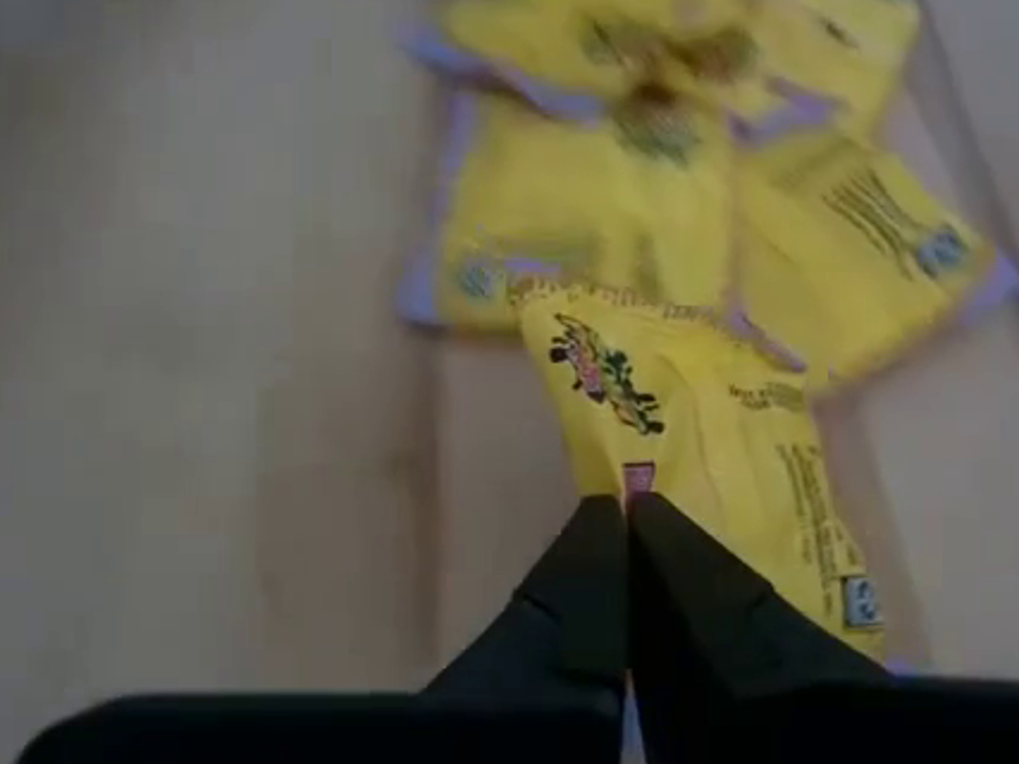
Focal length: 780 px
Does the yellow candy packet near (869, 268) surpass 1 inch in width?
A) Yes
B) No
A) Yes
